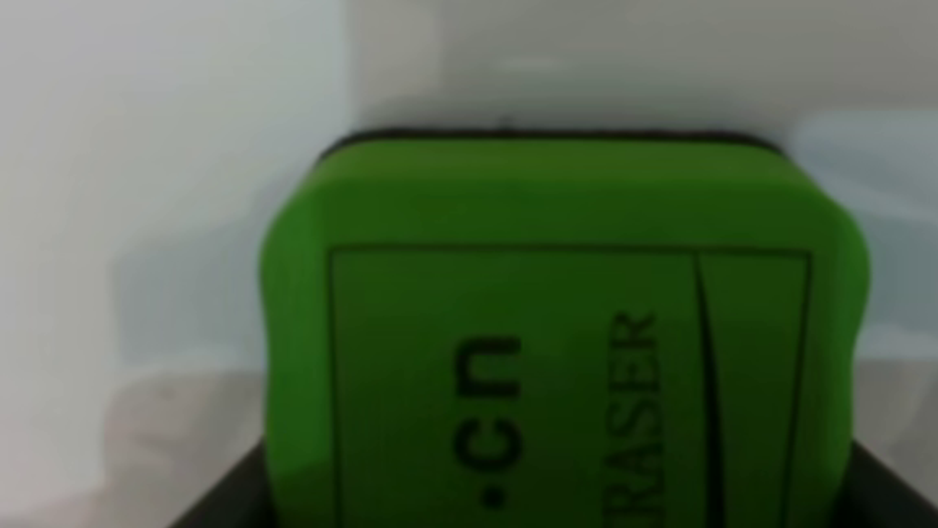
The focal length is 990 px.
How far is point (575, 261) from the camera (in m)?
0.09
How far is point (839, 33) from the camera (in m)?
0.10
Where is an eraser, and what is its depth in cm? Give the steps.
Location: (562, 374)
Opposite edges: (269, 373), (852, 373)
Size in the image = 852 − 269 = 583 px
Physical size ≈ 5.6 cm
Depth = focal length × physical size ÷ size in the image = 990 × 5.6 ÷ 583 = 9.5 cm
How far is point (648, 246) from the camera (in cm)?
9.2
